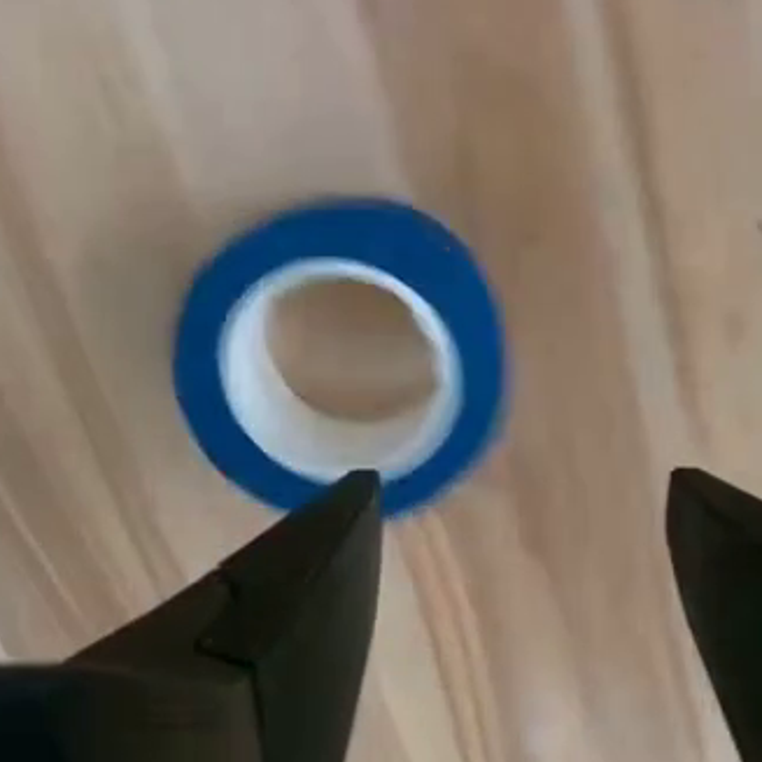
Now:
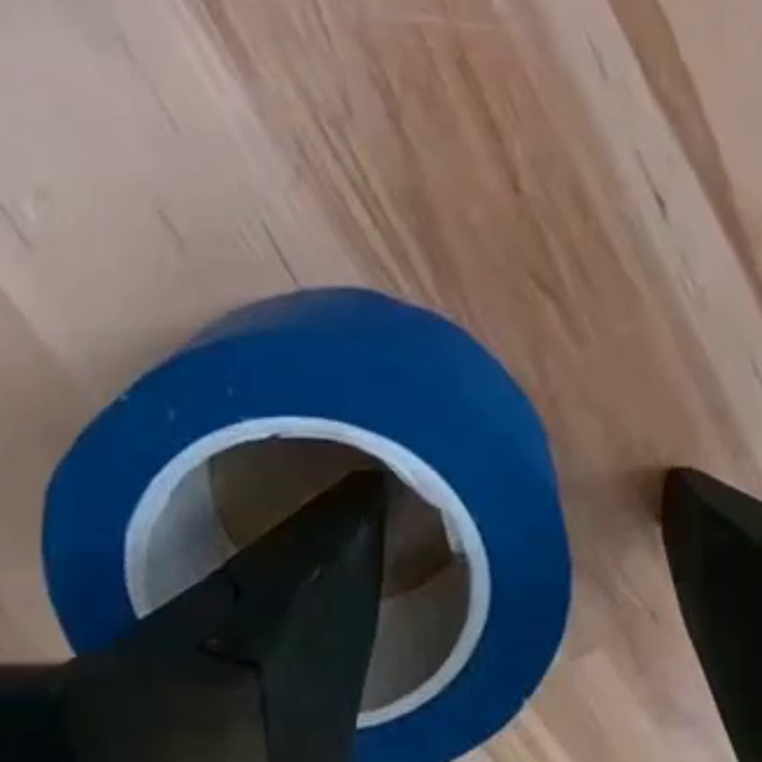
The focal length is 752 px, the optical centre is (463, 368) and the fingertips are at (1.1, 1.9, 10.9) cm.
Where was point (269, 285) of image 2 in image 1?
[351, 190]
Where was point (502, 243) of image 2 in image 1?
[510, 202]
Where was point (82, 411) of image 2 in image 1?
[196, 245]
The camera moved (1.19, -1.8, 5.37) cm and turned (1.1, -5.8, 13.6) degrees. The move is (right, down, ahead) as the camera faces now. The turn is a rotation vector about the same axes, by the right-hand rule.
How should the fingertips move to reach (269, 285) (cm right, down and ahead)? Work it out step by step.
Same point in image 1: (351, 190)
Lens distortion: small
With the camera's turn undone = (351, 190) rotated by (-1.1, 5.8, -13.6) degrees = (391, 229)
Shift in x = 391 − 269 = 122 px
Pixels from centre = 391 − 463 = -72 px
Depth = (focal length × move right − pixels from centre × move ahead) / shift = (752 × 1.19 − (-72) × 5.37) / 122 = (894.88 − (-386.64)) / 122 = 1281.52 / 122 = 10.5 cm
Right of the camera = (x − centre x) × depth / focal length = (269 − 463) × 10.5 / 752 = -2.7 cm
Down from the camera = (y − centre y) × depth / focal length = (285 − 368) × 10.5 / 752 = -1.2 cm
From the fingertips = (right, down, depth) − fingertips = (-2.7, -1.2, 10.5) − (1.1, 1.9, 10.9) = (-3.8, -3.1, -0.4) cm
Is that point where the fingertips would close? no
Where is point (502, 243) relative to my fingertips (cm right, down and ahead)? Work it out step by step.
Same point in image 1: (510, 202)
Lens distortion: small
With the camera's turn undone = (510, 202) rotated by (-1.1, 5.8, -13.6) degrees = (547, 200)
Shift in x = 547 − 502 = 45 px
Pixels from centre = 547 − 463 = 84 px
Depth = (focal length × move right − pixels from centre × move ahead) / shift = (752 × 1.19 − 84 × 5.37) / 45 = (894.88 − 451.08) / 45 = 443.8 / 45 = 9.9 cm
Right of the camera = (x − centre x) × depth / focal length = (502 − 463) × 9.9 / 752 = 0.5 cm
Down from the camera = (y − centre y) × depth / focal length = (243 − 368) × 9.9 / 752 = -1.6 cm
From the fingertips = (right, down, depth) − fingertips = (0.5, -1.6, 9.9) − (1.1, 1.9, 10.9) = (-0.6, -3.5, -1.0) cm
Is that point where the fingertips would close? no
